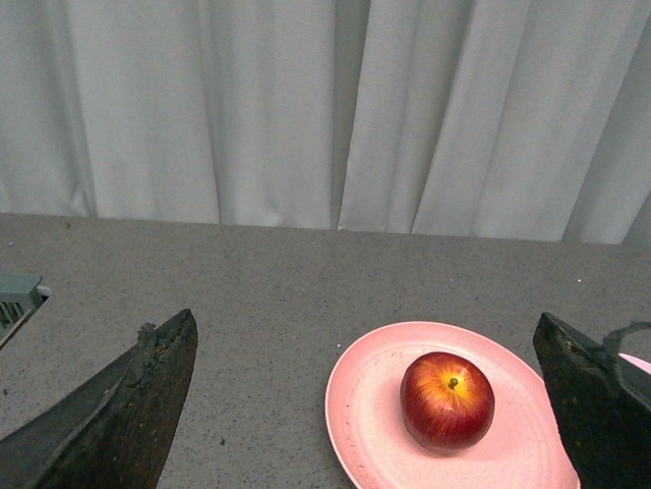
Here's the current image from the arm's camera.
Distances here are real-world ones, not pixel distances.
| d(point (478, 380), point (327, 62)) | 442 millimeters |
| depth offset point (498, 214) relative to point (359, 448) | 322 millimeters |
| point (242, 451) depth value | 363 millimeters |
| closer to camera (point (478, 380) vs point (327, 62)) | point (478, 380) |
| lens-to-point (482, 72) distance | 549 millimeters |
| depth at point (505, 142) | 617 millimeters |
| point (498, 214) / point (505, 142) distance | 126 millimeters |
